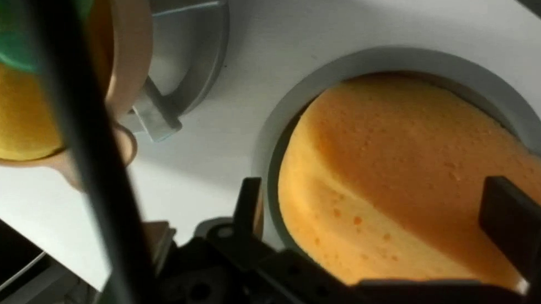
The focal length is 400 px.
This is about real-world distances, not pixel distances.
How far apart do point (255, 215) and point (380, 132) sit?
7.7 cm

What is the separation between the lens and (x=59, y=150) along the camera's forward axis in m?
0.18

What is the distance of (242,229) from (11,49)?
0.09 m

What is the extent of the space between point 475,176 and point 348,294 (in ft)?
0.37

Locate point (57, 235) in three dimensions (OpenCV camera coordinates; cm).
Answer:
(-14.6, 5.8, 29.2)

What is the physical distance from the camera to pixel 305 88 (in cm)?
21.7

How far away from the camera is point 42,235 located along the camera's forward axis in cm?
29.5

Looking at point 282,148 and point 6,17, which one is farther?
point 282,148

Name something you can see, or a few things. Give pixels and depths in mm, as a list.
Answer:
- sink (401,57): 196 mm
- sponge (391,166): 164 mm

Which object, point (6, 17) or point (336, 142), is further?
point (336, 142)

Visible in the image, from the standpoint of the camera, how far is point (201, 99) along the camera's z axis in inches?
9.19

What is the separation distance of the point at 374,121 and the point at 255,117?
0.08 meters

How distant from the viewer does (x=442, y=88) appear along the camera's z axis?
19.5 centimetres

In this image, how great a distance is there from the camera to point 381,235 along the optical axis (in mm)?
151

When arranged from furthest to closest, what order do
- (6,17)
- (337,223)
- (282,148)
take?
(282,148)
(337,223)
(6,17)

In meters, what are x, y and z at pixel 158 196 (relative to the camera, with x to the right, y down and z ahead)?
(-0.071, 0.029, 0.265)

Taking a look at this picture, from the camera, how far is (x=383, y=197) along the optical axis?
0.15 metres

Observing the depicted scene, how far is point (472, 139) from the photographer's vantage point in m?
0.18
